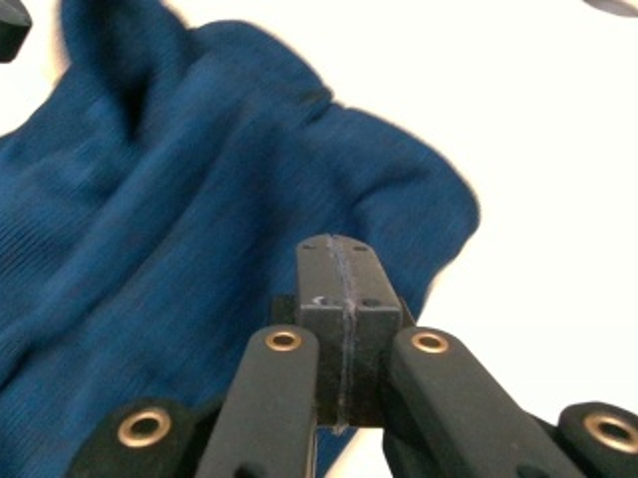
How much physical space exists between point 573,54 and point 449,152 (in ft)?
0.307

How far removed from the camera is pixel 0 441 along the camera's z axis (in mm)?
137

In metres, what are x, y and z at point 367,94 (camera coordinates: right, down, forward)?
(0.023, -0.070, 0.213)

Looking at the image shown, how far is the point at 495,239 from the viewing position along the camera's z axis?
176 mm

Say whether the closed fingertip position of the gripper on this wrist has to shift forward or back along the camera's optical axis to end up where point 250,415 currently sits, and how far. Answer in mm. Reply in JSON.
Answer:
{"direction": "back", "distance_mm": 58}

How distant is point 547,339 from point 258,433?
137 mm

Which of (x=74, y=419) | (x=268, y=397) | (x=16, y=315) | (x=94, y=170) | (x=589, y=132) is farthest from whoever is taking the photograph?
(x=589, y=132)

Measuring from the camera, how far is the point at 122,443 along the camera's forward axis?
0.053 meters

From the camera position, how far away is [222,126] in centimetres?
17.7

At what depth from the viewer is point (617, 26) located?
0.775 ft

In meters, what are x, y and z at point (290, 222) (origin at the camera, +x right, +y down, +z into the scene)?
(-0.012, -0.007, 0.176)

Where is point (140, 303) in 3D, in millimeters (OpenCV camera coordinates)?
(-65, 24, 153)

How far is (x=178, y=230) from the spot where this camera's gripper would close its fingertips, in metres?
0.076

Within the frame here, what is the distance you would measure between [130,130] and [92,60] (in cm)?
3.7

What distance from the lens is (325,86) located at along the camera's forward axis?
21.3 cm

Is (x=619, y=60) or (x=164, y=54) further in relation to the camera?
(x=619, y=60)

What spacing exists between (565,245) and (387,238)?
6.8 cm

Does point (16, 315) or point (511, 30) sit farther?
point (511, 30)

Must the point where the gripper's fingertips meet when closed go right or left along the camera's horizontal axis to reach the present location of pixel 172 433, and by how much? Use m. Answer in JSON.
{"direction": "left", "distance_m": 0.019}

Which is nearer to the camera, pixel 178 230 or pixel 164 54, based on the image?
pixel 178 230

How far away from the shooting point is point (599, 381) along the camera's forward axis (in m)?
0.151

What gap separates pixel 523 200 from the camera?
0.185 m

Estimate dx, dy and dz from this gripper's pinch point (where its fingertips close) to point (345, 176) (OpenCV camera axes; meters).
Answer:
(0.011, -0.033, 0.072)

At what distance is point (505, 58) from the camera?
0.225 m

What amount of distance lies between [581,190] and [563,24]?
10.8 cm

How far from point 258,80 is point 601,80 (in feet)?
0.541

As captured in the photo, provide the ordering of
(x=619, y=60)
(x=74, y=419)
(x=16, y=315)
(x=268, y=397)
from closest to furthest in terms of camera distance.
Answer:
1. (x=268, y=397)
2. (x=74, y=419)
3. (x=16, y=315)
4. (x=619, y=60)
